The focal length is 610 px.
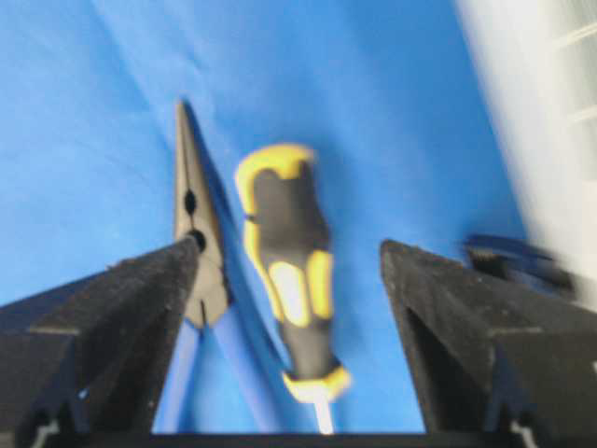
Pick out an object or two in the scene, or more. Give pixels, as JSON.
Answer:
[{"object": "screwdriver", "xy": [290, 271]}, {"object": "blue-handled pliers", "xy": [191, 231]}]

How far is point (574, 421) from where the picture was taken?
7.8 cm

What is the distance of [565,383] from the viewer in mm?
78

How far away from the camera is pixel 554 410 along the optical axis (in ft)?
0.254

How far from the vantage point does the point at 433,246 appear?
211mm
